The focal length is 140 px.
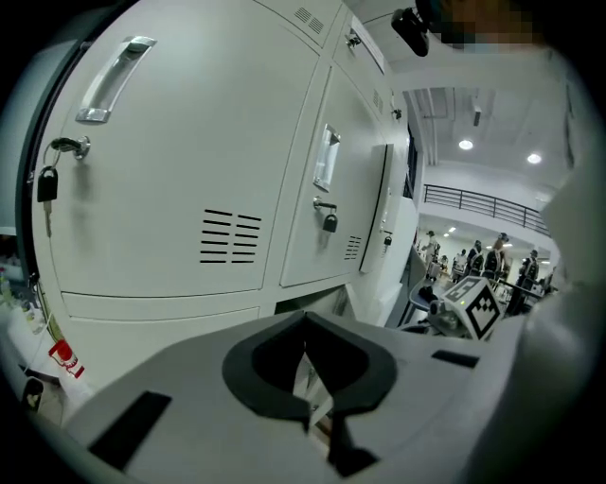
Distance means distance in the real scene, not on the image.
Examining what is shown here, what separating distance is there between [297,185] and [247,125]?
100 millimetres

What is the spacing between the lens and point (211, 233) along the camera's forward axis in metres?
0.138

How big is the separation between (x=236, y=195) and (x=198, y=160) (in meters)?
0.053

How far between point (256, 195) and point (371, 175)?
318 millimetres

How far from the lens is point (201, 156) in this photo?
0.109 meters

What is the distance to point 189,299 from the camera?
0.133 metres

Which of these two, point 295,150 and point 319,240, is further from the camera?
point 319,240

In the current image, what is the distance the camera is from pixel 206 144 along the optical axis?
10.9 cm

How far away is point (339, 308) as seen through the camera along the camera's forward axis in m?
0.416

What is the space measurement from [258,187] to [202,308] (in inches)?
6.45

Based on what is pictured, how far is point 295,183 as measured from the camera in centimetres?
19.2

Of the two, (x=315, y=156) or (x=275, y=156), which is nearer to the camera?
(x=275, y=156)

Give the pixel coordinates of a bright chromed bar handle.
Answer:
(115, 77)

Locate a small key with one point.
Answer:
(46, 183)

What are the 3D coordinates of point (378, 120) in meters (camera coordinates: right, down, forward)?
(0.215, -0.349, 0.310)

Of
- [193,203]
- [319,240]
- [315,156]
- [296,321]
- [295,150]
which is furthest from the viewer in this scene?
[319,240]

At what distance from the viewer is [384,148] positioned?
0.368 m

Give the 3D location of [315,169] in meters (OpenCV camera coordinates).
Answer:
(0.019, -0.109, 0.202)

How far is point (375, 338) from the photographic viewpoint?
6.0 cm
